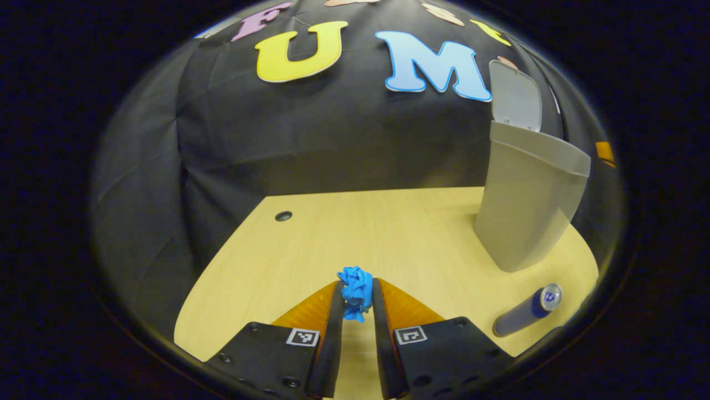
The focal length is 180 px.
Depth comparison of point 300,209 and the blue crumpled paper at 355,291: the farther is point 300,209.
The range from the camera to the wooden desktop at 388,221 is 48.9 cm.
The estimated distance from the wooden desktop at 388,221 to the blue crumpled paper at 355,291 is 40.2 cm.
Seen from the camera, point 353,241 lies at a depth of 43.4 cm.
From the viewpoint of this photo, point 483,138 is 47.7 cm away.
The camera sees point 397,84 at a depth of 41.7 cm.
Of point 435,318 and point 292,281, the one with the larger depth is point 292,281.
